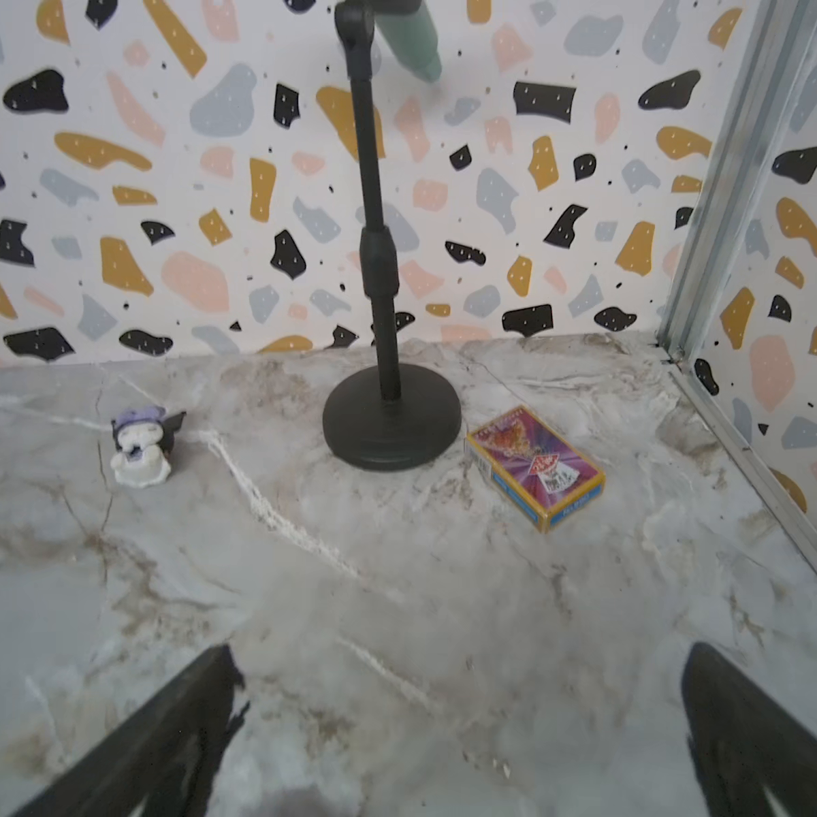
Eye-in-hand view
- the card box located at column 535, row 467 distance from fingertips (millimeters): 238
- the black microphone stand located at column 390, row 424 horizontal side vs hand: left
- range to the small figurine located at column 141, row 450 from gripper tips (millimeters): 317
- gripper approach distance the black microphone stand located at column 390, row 424 (millimeters): 253
